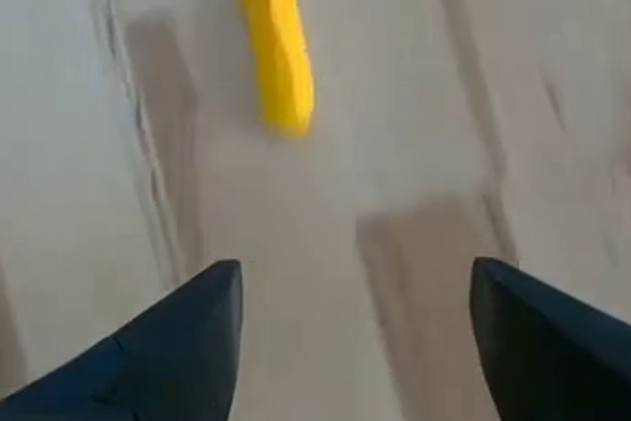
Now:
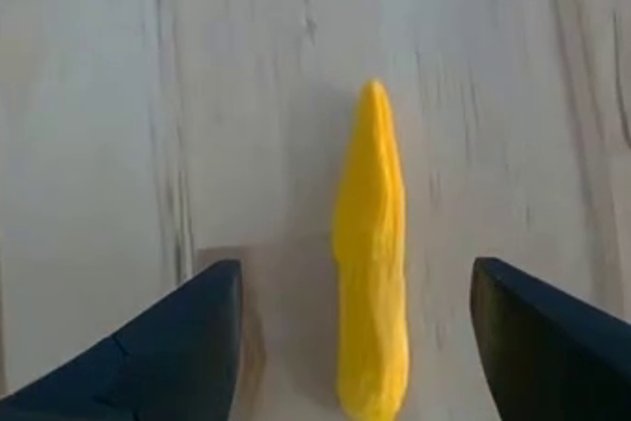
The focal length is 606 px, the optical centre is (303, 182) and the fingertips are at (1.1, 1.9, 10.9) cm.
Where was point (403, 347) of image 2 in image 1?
[305, 63]
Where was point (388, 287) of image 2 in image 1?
[286, 17]
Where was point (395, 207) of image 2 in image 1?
out of view
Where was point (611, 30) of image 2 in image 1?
out of view
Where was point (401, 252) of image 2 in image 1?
out of view
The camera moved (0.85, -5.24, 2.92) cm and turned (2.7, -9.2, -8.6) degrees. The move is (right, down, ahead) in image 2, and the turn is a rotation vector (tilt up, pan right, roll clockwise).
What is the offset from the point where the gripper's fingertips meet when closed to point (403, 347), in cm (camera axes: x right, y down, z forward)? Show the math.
In image 1: (305, 63)
Lens distortion: small
Corrected for the turn = (305, 63) rotated by (-2.7, 9.2, 8.6) degrees = (418, 100)
Disparity in y = 100 - 347 = -247 px
Pixels from centre = 100 - 182 = -82 px
Depth = (focal length × move down - pixels from centre × move ahead) / disparity = (606 × (-5.24) - (-82) × 2.92) / (-247) = (-3175.44 - (-239.44)) / (-247) = -2936 / (-247) = 11.9 cm
Right of the camera = (x - centre x) × depth / focal length = (403 - 303) × 11.9 / 606 = 2.0 cm
Down from the camera = (y - centre y) × depth / focal length = (347 - 182) × 11.9 / 606 = 3.2 cm
Offset = (right, down, depth) - fingertips = (2.0, 3.2, 11.9) - (1.1, 1.9, 10.9) = (0.9, 1.3, 1.0) cm
Between the fingers? maybe
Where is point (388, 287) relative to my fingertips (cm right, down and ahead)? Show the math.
In image 1: (286, 17)
Lens distortion: small
Corrected for the turn = (286, 17) rotated by (-2.7, 9.2, 8.6) degrees = (406, 52)
Disparity in y = 52 - 287 = -235 px
Pixels from centre = 52 - 182 = -130 px
Depth = (focal length × move down - pixels from centre × move ahead) / disparity = (606 × (-5.24) - (-130) × 2.92) / (-235) = (-3175.44 - (-379.6)) / (-235) = -2795.84 / (-235) = 11.9 cm
Right of the camera = (x - centre x) × depth / focal length = (388 - 303) × 11.9 / 606 = 1.7 cm
Down from the camera = (y - centre y) × depth / focal length = (287 - 182) × 11.9 / 606 = 2.1 cm
Offset = (right, down, depth) - fingertips = (1.7, 2.1, 11.9) - (1.1, 1.9, 10.9) = (0.6, 0.2, 1.0) cm
Between the fingers? maybe
